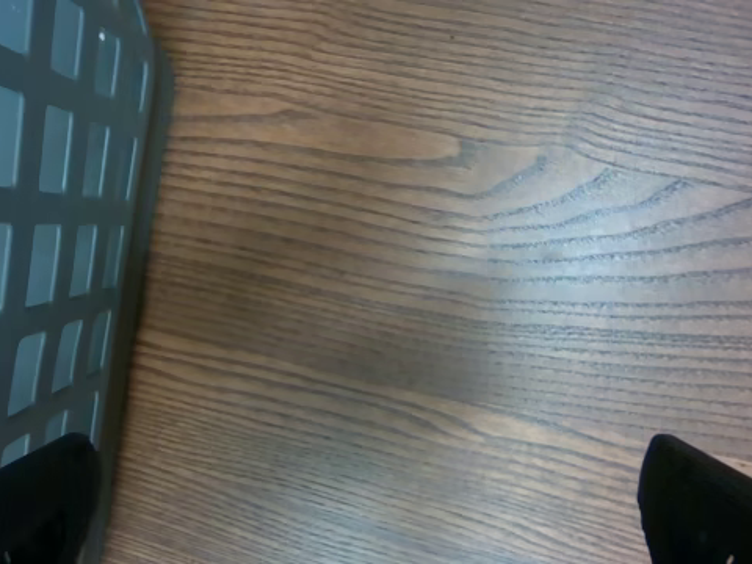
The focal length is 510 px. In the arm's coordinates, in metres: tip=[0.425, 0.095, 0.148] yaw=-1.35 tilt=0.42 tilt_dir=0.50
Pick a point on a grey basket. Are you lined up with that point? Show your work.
Grey basket: at (14, 93)
Where the gripper would land: (400, 336)
Gap right in the picture ≈ -0.101 m
Gap up in the picture ≈ 0.083 m
Picture right, in the arm's axes = (cos(yaw), sin(yaw)) = (cos(-1.35), sin(-1.35)) = (0.219, -0.976)
Picture up, in the arm's axes = (-sin(yaw), cos(yaw)) = (0.976, 0.219)
Move = gap right × picture right + gap up × picture up = -0.101 × (0.219, -0.976) + 0.083 × (0.976, 0.219) = (0.059, 0.117) m
New position = tip + move = (0.425, 0.095) + (0.059, 0.117) = (0.484, 0.212) m
Length of the move = √(0.059² + 0.117²) = 0.131 m
Lined up (within 0.02 m)? 0.131 ≥ 0.02, so no
